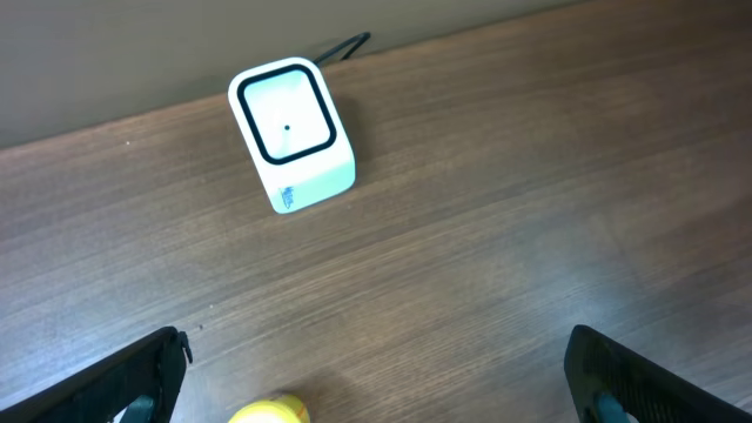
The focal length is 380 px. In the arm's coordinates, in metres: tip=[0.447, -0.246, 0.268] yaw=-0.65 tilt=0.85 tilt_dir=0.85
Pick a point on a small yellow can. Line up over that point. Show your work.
Small yellow can: pixel (286, 404)
Where the gripper would land: (349, 362)
Error right in the picture ≈ -0.047 m
Error up in the picture ≈ -0.031 m
Picture right, in the arm's axes = (cos(yaw), sin(yaw)) = (cos(-0.65), sin(-0.65)) = (0.796, -0.605)
Picture up, in the arm's axes = (-sin(yaw), cos(yaw)) = (0.605, 0.796)
Move = error right · picture right + error up · picture up = -0.047 · (0.796, -0.605) + (-0.031) · (0.605, 0.796) = (-0.056, 0.004) m
New position = tip + move = (0.447, -0.246) + (-0.056, 0.004) = (0.391, -0.242) m
Length of the move = √((-0.056)² + 0.004²) = 0.056 m
Lined up to begin with (within 0.02 m)? 0.056 ≥ 0.02, so no
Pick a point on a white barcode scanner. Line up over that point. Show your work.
White barcode scanner: pixel (280, 98)
Where the gripper would land: (349, 362)
Error right in the picture ≈ -0.074 m
Error up in the picture ≈ 0.225 m
Picture right, in the arm's axes = (cos(yaw), sin(yaw)) = (cos(-0.65), sin(-0.65)) = (0.796, -0.605)
Picture up, in the arm's axes = (-sin(yaw), cos(yaw)) = (0.605, 0.796)
Move = error right · picture right + error up · picture up = -0.074 · (0.796, -0.605) + 0.225 · (0.605, 0.796) = (0.077, 0.224) m
New position = tip + move = (0.447, -0.246) + (0.077, 0.224) = (0.524, -0.022) m
Length of the move = √(0.077² + 0.224²) = 0.237 m
Lined up to begin with (within 0.02 m)? 0.237 ≥ 0.02, so no
